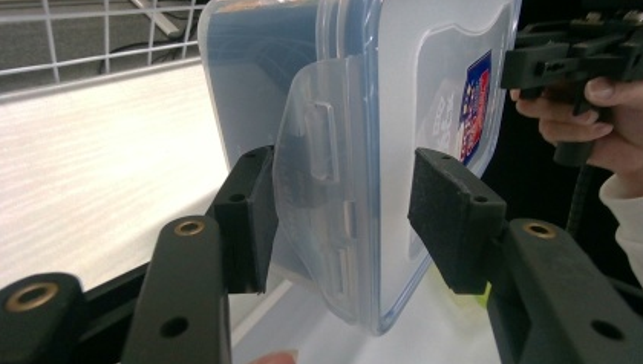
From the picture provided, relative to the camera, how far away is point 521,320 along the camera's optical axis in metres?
0.070

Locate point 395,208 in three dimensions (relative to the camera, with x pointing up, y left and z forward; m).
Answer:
(-0.011, -0.031, 0.140)

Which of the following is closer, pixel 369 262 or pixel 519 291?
pixel 519 291

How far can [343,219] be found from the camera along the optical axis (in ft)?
0.414

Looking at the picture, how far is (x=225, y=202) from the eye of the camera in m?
0.081

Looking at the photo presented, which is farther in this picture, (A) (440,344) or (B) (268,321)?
(A) (440,344)

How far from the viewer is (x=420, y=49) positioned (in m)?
0.136

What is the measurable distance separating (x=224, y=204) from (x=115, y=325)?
33 millimetres

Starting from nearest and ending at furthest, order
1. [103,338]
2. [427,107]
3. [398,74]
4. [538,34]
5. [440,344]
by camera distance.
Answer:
[103,338], [398,74], [427,107], [538,34], [440,344]

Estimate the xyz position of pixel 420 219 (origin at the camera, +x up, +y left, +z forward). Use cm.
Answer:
(-1.3, -3.4, 11.3)

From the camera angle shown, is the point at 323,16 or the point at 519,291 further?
the point at 323,16

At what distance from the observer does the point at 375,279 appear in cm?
14.3

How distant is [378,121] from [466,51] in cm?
11.5

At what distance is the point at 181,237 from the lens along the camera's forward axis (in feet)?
0.237

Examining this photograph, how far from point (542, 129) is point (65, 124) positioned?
49.4 cm

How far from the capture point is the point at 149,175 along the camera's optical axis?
379 millimetres

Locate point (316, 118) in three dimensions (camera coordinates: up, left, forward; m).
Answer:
(0.021, 0.002, 0.110)

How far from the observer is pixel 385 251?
0.141 metres

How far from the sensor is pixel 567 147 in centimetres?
28.3

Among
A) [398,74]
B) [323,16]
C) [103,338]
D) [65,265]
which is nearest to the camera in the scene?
[103,338]

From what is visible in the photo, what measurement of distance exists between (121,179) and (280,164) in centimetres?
30.6

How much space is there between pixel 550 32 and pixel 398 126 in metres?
0.210

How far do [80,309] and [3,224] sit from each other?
13.07 inches
